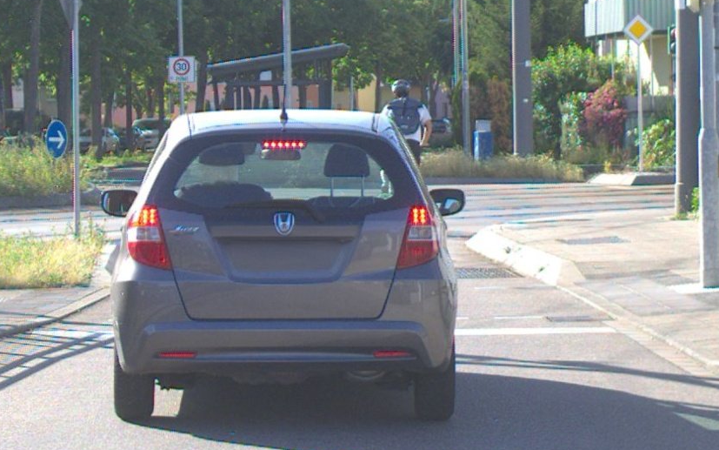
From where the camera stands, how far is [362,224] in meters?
13.7

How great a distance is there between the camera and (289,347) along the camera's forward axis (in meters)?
13.7

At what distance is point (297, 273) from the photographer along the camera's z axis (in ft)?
44.9

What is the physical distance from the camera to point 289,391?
13955mm

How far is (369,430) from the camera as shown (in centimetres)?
1433

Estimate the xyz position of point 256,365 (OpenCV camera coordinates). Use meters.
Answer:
(-0.47, 0.64, 13.65)

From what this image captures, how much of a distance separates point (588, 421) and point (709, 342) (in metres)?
4.61

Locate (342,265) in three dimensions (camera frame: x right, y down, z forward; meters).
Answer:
(-0.08, 0.18, 13.75)

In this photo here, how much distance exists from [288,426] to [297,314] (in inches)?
45.6

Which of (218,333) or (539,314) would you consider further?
(539,314)

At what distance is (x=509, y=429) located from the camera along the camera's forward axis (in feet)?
47.7

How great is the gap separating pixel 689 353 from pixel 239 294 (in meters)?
6.05

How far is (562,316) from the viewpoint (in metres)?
22.4

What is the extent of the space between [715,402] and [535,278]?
37.6 ft

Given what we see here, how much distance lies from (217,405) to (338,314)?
0.69 m

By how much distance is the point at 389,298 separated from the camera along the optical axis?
539 inches

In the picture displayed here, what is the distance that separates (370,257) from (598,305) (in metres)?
10.1

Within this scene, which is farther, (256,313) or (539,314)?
(539,314)

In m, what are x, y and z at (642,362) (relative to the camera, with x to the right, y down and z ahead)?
(1.75, 0.84, 18.48)

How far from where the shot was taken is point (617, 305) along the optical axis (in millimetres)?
23420
